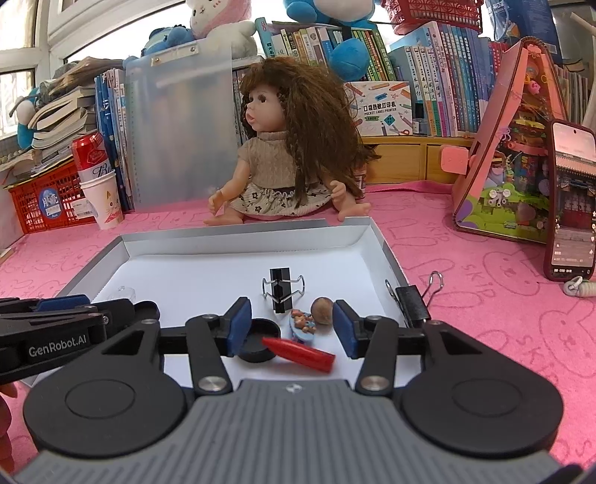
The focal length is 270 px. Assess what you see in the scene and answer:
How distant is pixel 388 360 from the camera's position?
0.066 metres

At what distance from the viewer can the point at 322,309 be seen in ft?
0.627

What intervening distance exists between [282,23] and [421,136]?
335 millimetres

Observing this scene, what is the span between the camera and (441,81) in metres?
0.398

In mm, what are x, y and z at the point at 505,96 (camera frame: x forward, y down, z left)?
(207, -153, -231)

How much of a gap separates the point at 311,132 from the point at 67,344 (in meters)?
0.324

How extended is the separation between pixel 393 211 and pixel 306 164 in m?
0.139

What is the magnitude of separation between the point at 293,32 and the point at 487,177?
419mm

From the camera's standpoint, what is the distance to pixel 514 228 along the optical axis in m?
0.263

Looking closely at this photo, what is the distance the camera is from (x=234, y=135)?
1.453 ft

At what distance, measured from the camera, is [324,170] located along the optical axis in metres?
0.354

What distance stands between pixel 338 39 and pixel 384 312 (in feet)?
1.588

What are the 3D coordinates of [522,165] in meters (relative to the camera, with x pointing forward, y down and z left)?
(0.239, -0.085, -0.273)

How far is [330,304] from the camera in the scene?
0.639 feet

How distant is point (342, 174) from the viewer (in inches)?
14.00

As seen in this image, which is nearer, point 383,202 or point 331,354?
point 331,354

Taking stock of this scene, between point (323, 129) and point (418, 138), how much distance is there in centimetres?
21.2

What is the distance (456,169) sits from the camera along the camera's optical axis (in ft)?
1.015

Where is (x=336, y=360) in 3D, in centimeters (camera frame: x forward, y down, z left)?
(16.6, 8.0, -2.7)

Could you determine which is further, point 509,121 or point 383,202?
point 383,202

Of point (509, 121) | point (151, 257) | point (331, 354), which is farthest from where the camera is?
point (151, 257)

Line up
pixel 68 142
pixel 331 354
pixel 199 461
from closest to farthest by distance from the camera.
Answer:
pixel 199 461
pixel 331 354
pixel 68 142

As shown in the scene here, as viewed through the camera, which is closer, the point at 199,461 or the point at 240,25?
the point at 199,461
